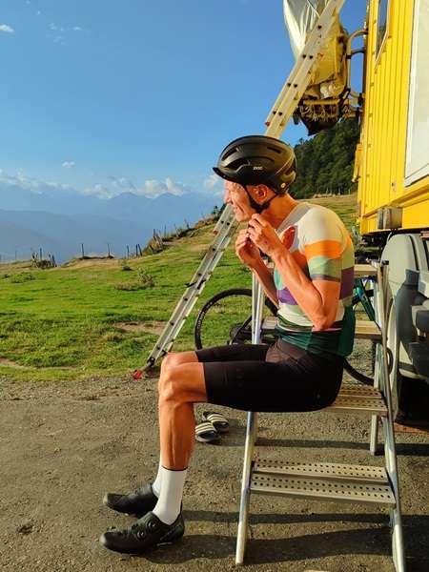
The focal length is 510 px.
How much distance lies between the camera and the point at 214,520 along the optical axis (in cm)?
310

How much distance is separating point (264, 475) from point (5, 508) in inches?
64.7

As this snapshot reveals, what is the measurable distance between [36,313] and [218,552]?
902 cm

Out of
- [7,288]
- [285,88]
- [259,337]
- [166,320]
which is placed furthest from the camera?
[7,288]

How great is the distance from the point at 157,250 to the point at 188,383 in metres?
22.1

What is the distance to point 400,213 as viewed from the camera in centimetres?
429

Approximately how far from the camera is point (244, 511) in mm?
2730

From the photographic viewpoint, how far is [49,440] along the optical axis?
4.20 metres

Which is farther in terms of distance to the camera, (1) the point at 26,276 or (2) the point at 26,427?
(1) the point at 26,276

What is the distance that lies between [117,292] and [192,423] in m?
11.7

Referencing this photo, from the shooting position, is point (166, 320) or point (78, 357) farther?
point (166, 320)

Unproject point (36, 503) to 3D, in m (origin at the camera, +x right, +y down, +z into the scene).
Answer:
(-1.13, 1.39, 3.26)

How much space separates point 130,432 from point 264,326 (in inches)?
63.7

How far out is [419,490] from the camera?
344 centimetres

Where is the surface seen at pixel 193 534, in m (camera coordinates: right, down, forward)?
(-0.12, 1.43, 2.95)

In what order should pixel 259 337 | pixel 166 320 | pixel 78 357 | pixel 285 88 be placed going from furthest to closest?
pixel 166 320 > pixel 78 357 > pixel 285 88 > pixel 259 337

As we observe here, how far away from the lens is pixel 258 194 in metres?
2.77

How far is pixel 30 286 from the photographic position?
1609 cm

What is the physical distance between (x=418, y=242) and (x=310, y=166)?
168ft

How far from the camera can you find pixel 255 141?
284 centimetres

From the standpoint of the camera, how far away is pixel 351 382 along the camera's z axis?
5.63 metres

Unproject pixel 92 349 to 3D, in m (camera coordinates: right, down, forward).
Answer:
(-1.94, 1.01, 8.16)
